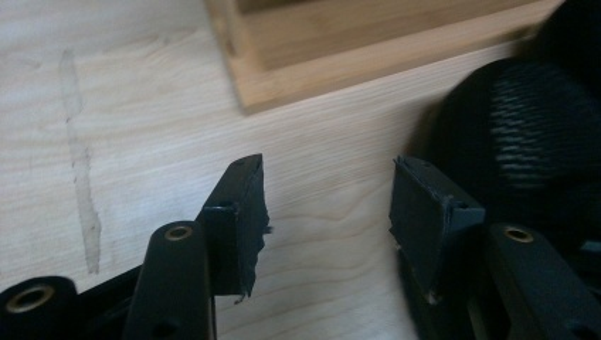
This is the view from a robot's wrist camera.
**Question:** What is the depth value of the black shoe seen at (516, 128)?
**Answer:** 0.141 meters

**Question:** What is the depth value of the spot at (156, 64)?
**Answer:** 0.197 meters

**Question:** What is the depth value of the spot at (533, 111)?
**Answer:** 0.145 meters

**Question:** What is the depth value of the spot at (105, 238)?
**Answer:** 0.151 meters

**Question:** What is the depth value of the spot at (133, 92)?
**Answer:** 0.187 meters

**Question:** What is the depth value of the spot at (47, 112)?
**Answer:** 0.180 meters

